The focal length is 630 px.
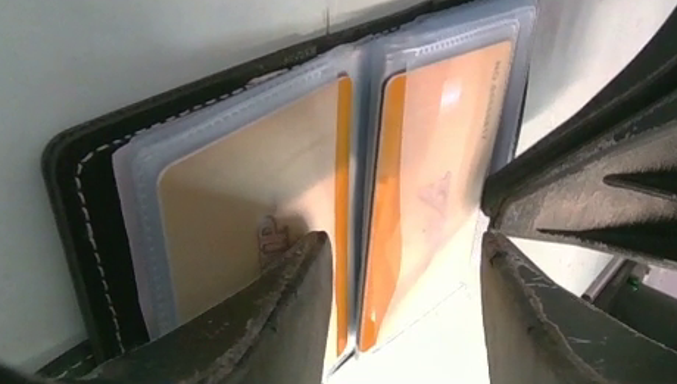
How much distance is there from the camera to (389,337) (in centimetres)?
21.6

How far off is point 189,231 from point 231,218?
10 mm

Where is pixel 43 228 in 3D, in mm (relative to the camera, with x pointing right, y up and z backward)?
(-46, -6, -105)

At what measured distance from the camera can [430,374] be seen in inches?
10.45

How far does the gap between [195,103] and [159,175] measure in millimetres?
15

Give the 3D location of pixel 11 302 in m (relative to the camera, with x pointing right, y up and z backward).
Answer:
(-0.051, -0.017, -0.106)

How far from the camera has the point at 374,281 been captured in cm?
17.9

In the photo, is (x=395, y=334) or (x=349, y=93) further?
(x=395, y=334)

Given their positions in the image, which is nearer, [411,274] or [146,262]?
[146,262]

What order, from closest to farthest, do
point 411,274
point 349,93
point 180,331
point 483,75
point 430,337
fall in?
point 180,331 → point 349,93 → point 483,75 → point 411,274 → point 430,337

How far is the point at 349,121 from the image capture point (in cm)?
14.5

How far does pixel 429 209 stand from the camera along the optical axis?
0.605ft

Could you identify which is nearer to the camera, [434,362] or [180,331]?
[180,331]

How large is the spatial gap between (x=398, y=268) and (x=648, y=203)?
0.084 meters

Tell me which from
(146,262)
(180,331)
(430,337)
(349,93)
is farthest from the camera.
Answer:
(430,337)

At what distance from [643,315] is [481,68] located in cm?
40.5

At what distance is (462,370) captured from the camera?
0.971ft

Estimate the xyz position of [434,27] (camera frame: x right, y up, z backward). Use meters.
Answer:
(0.024, 0.041, -0.156)

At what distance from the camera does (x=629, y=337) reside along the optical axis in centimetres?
8.1

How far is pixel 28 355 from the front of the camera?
0.112m

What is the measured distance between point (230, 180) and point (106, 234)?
0.080 feet

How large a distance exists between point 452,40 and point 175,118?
78mm

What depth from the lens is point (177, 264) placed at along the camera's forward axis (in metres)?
0.119
